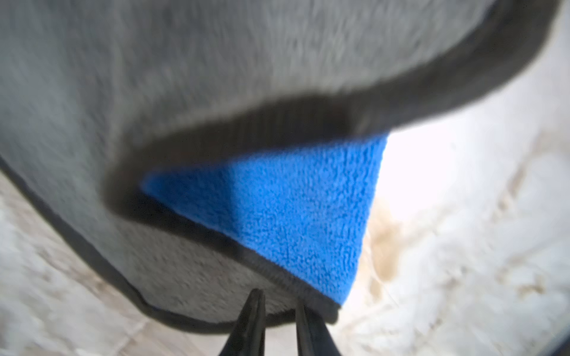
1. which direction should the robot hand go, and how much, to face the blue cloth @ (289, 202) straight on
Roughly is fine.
Approximately 0.00 m right and 0.05 m up.
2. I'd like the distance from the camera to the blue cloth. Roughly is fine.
I'd estimate 0.08 m.
